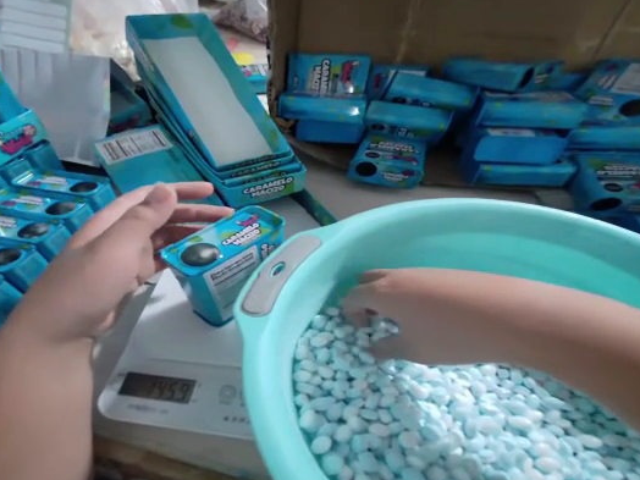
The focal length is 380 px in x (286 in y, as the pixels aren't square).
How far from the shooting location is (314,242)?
10.08 inches

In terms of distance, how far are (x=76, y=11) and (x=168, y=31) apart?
9.24 inches

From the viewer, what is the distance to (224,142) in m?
0.433

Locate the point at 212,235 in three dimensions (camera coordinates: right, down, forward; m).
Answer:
(-0.069, -0.003, 0.240)

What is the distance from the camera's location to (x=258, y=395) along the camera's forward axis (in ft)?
0.582

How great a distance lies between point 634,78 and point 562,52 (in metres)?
0.103

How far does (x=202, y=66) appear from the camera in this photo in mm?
436

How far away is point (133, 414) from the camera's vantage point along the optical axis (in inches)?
9.38

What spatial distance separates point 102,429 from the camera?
249mm

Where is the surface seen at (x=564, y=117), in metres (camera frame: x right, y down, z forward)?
(0.243, -0.161, 0.433)

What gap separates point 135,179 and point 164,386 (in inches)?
11.16

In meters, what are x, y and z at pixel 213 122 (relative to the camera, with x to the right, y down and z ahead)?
(-0.120, -0.172, 0.433)

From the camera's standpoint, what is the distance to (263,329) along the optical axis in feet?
0.671

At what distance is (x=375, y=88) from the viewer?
531mm

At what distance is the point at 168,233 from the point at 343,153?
11.91 inches

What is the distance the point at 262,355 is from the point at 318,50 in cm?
55.2

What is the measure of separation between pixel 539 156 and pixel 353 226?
29.0cm

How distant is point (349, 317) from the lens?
29.4cm
